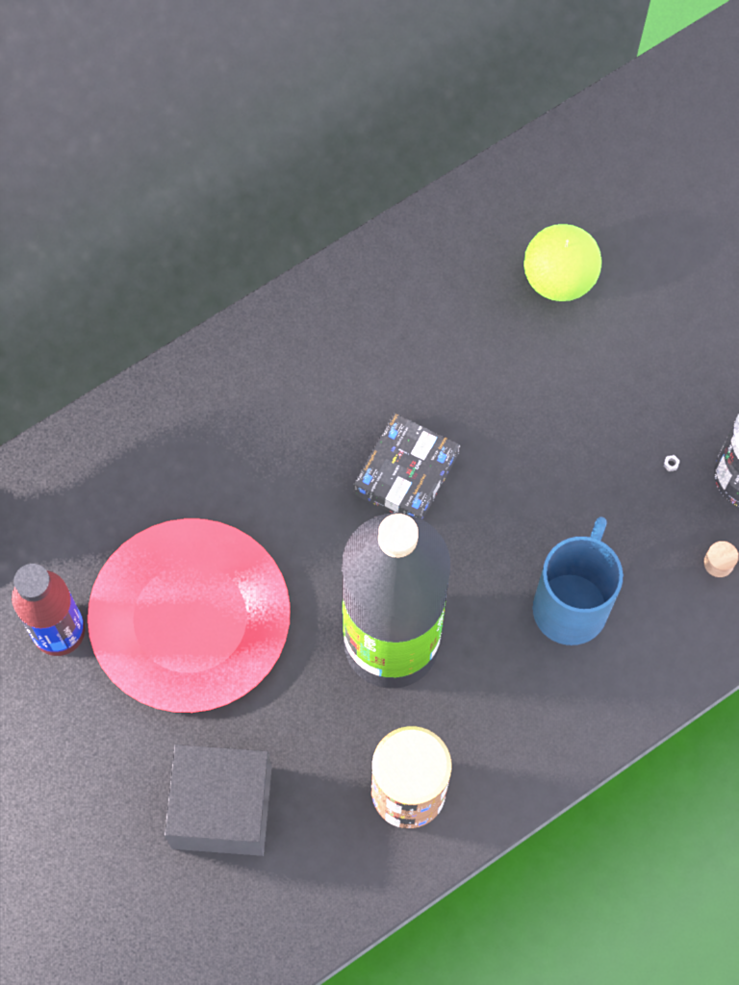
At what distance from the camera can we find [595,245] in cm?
181.4

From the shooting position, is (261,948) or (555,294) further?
(555,294)

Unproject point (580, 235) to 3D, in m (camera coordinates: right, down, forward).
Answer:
(0.205, -0.249, 1.809)

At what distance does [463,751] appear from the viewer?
1697mm

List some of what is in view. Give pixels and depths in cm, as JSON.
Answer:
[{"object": "cylinder", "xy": [721, 559], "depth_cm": 173.9}, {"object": "bottle", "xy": [394, 598], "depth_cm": 148.6}]

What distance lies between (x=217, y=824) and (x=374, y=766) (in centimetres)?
14.9

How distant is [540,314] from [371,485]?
0.842 feet

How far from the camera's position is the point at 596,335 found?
1843 mm

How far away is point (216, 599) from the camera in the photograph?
1741 millimetres

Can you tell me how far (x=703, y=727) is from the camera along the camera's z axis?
2.371 meters

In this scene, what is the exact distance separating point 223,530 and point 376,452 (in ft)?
0.531

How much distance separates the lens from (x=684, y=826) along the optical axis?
2327 mm

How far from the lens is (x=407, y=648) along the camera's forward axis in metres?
1.595

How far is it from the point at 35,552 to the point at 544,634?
1.588 ft

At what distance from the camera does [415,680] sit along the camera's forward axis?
171.2 centimetres

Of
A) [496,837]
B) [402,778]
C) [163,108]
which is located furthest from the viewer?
[163,108]

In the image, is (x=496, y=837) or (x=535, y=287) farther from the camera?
(x=535, y=287)

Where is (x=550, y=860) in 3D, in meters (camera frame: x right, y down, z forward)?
(0.224, 0.455, 2.312)
